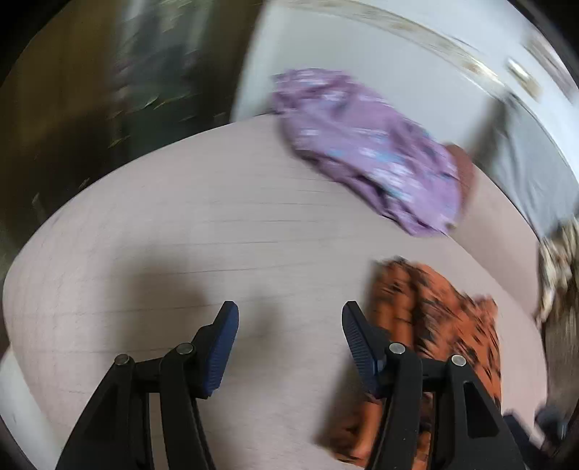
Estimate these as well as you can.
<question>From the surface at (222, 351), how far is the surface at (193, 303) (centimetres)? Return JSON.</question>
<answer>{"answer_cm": 9.8}</answer>
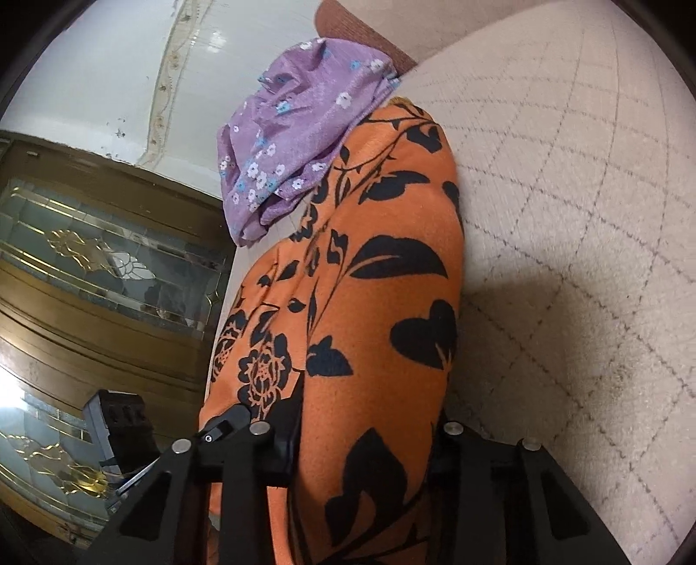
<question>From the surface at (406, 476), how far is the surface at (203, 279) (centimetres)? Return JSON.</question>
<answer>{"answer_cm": 105.7}</answer>
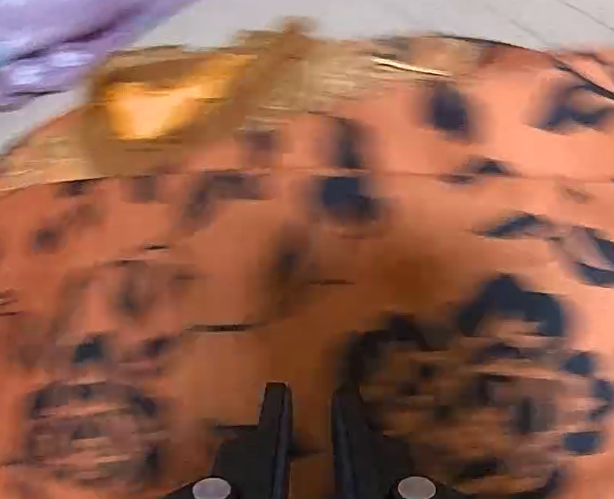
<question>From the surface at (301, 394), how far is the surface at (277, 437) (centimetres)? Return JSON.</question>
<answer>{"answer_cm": 3.1}</answer>
